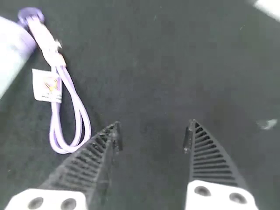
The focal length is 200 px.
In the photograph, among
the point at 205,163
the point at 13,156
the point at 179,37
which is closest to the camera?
the point at 205,163

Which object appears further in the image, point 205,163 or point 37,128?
point 37,128

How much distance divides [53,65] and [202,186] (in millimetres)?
181

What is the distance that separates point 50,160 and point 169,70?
16.1 cm

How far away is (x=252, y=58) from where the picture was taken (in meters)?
0.272

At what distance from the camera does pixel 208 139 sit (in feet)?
0.367

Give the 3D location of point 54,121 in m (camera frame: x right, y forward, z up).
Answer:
(-0.079, 0.190, -0.017)

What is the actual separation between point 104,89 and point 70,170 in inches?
5.25

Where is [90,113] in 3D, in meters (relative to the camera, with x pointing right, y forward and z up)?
(-0.049, 0.208, -0.011)

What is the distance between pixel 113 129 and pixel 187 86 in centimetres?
14.3

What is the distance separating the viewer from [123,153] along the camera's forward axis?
0.207m

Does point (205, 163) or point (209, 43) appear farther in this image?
point (209, 43)

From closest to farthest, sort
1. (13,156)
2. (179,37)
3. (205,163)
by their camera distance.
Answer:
1. (205,163)
2. (13,156)
3. (179,37)

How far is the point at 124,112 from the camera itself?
0.217m

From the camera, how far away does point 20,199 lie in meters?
0.073

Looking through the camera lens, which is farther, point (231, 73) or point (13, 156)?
point (231, 73)

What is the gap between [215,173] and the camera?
0.291 feet

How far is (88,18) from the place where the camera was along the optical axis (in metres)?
0.228

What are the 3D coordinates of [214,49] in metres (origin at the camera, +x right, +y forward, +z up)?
(0.101, 0.260, 0.070)

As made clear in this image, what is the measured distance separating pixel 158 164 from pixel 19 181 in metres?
0.135

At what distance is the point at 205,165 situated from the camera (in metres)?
0.091

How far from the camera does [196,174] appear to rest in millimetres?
88
